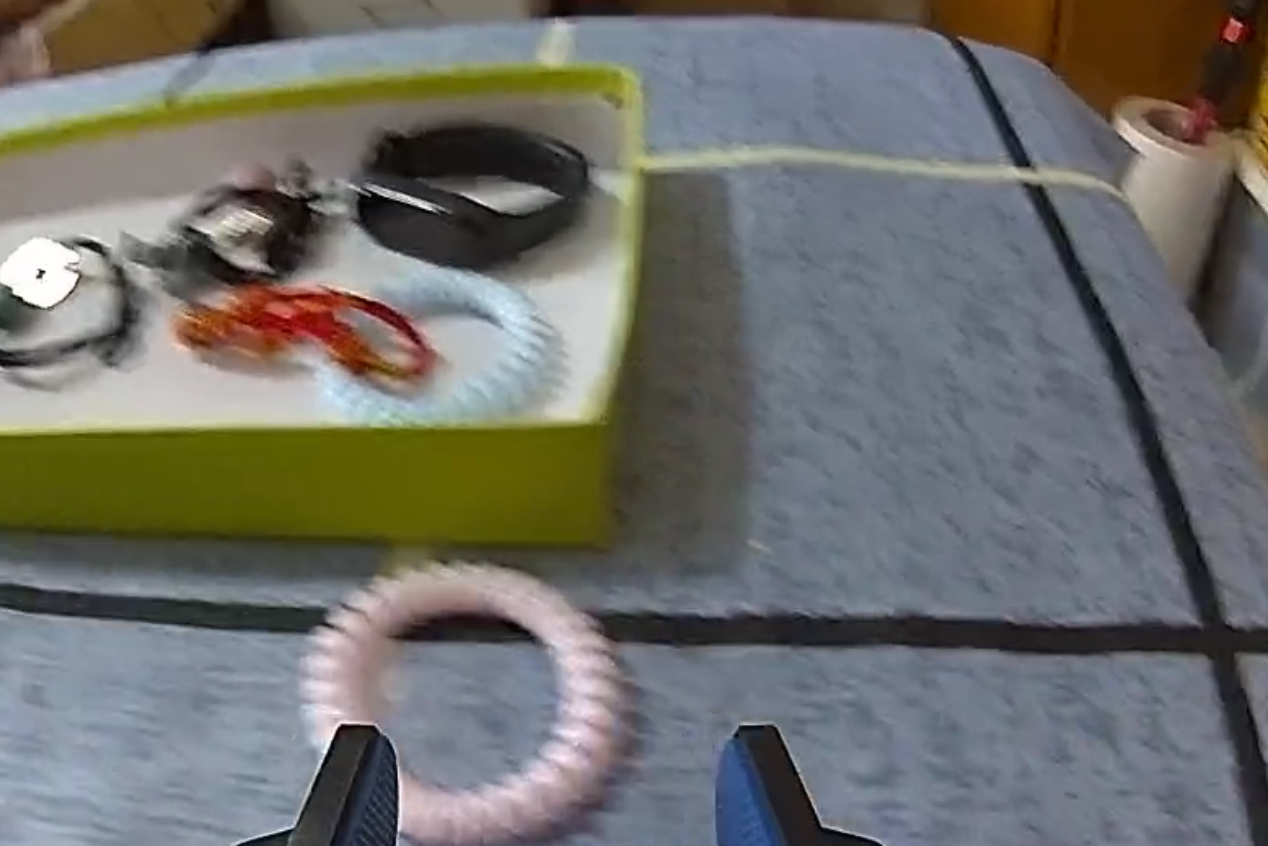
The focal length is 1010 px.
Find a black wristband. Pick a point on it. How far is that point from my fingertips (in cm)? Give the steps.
Where the fingertips would meet: pixel (557, 782), depth ~ 12.9 cm
Black wristband: pixel (406, 207), depth ~ 25.0 cm
Forward = object depth - fingertip depth = 25.0 - 12.9 = 12.1 cm
Right of the fingertips ~ -3.8 cm
Down from the fingertips ~ -11.3 cm
Total distance = sqrt(forward**2 + right**2 + down**2) = sqrt(12.1**2 + (-3.8)**2 + (-11.3)**2) = 17.0 cm
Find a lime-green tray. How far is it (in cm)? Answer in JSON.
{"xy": [180, 444], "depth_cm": 17.7}
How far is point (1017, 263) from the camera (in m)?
0.24
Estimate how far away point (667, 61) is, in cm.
33.4
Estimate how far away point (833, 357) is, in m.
0.22
